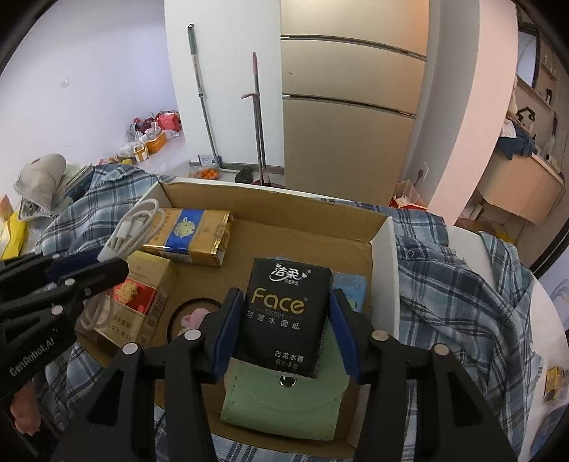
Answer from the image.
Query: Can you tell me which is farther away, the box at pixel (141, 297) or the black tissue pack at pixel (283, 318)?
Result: box
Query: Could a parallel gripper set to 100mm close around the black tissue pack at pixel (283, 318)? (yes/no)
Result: Yes.
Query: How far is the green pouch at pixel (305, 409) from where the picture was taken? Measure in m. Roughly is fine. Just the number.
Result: 0.10
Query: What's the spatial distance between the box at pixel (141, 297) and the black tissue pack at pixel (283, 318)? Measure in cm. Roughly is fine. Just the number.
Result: 12
